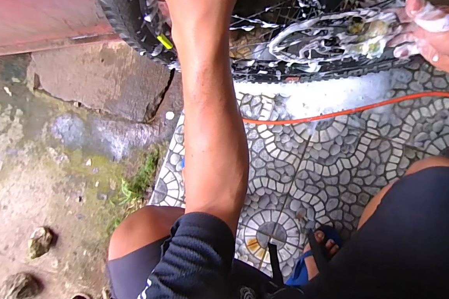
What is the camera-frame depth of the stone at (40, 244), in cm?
85.9
